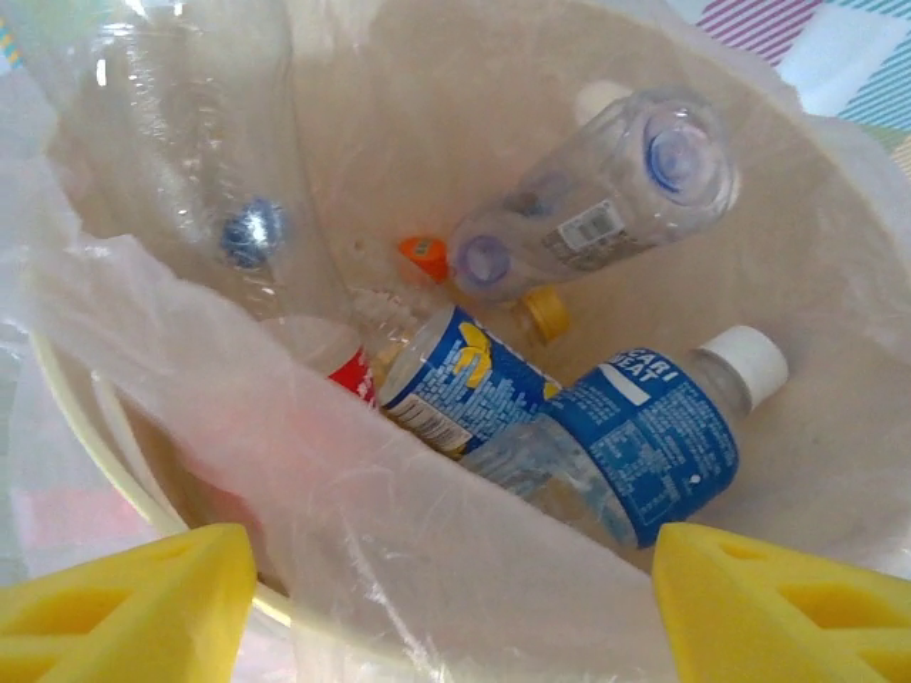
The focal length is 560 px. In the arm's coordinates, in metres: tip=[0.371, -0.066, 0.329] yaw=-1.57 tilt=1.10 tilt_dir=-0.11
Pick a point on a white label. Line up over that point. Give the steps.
White label: at (416, 413)
Going straight down, the gripper lands at: (446, 561)
Offset right in the image ≈ 0.010 m (as if seen from straight overhead; perspective puts the point's pixel left of the landing spot)
Offset up in the image ≈ 0.088 m
Image right, in the arm's axes = (cos(yaw), sin(yaw)) = (cos(-1.57), sin(-1.57)) = (0.001, -1.000)
Image up, in the arm's axes = (-sin(yaw), cos(yaw)) = (1.000, 0.001)
Move = offset right · image right + offset up · image up = 0.010 · (0.001, -1.000) + 0.088 · (1.000, 0.001) = (0.088, -0.010) m
Goal = tip + move = (0.371, -0.066) + (0.088, -0.010) = (0.459, -0.076) m
Distance to move = √(0.088² + (-0.010)²) = 0.089 m
Lined up already (within 0.02 m)? 0.089 ≥ 0.02, so no
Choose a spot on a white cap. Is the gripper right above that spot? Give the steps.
White cap: at (745, 349)
Going straight down, the gripper lands at: (446, 561)
Offset right in the image ≈ 0.127 m
Offset up in the image ≈ 0.097 m
Image right, in the arm's axes = (cos(yaw), sin(yaw)) = (cos(-1.57), sin(-1.57)) = (0.001, -1.000)
Image up, in the arm's axes = (-sin(yaw), cos(yaw)) = (1.000, 0.001)
Move = offset right · image right + offset up · image up = 0.127 · (0.001, -1.000) + 0.097 · (1.000, 0.001) = (0.097, -0.127) m
Goal = tip + move = (0.371, -0.066) + (0.097, -0.127) = (0.468, -0.193) m
Distance to move = √(0.097² + (-0.127)²) = 0.160 m
Lined up (within 0.02 m)? 0.160 ≥ 0.02, so no
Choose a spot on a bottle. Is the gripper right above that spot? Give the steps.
Bottle: at (631, 448)
Going straight down, the gripper lands at: (446, 561)
Offset right in the image ≈ 0.075 m
Offset up in the image ≈ 0.055 m
Image right, in the arm's axes = (cos(yaw), sin(yaw)) = (cos(-1.57), sin(-1.57)) = (0.001, -1.000)
Image up, in the arm's axes = (-sin(yaw), cos(yaw)) = (1.000, 0.001)
Move = offset right · image right + offset up · image up = 0.075 · (0.001, -1.000) + 0.055 · (1.000, 0.001) = (0.055, -0.075) m
Goal = tip + move = (0.371, -0.066) + (0.055, -0.075) = (0.426, -0.141) m
Distance to move = √(0.055² + (-0.075)²) = 0.093 m
Lined up (within 0.02 m)? 0.093 ≥ 0.02, so no
